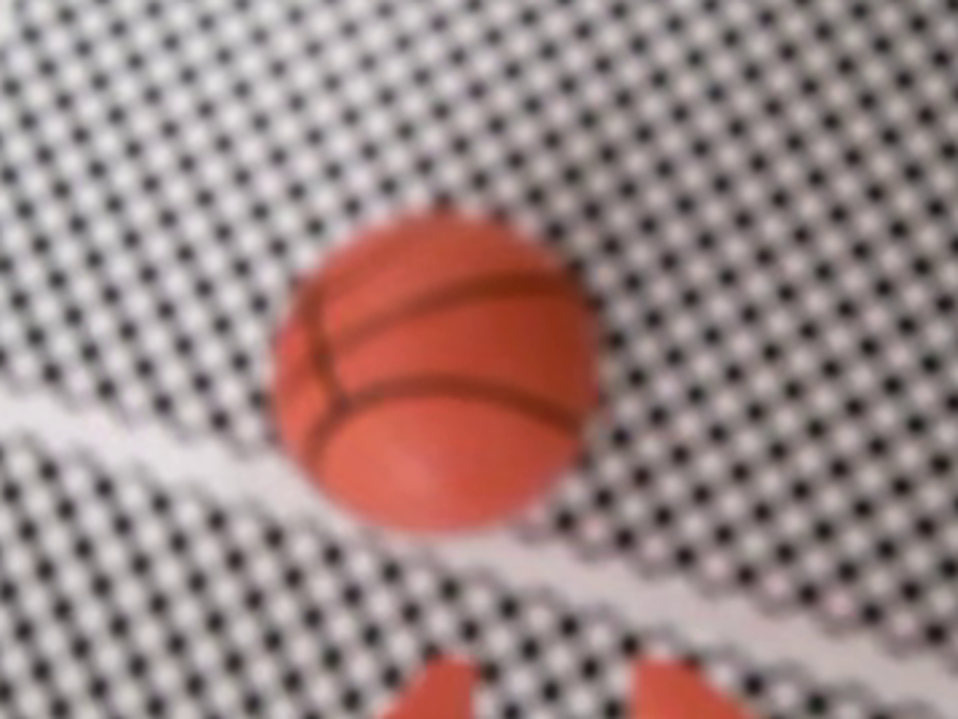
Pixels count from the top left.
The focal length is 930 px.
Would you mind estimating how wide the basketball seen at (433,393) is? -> It measures about 5.2 cm.
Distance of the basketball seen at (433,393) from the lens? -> About 14.2 cm from the camera.
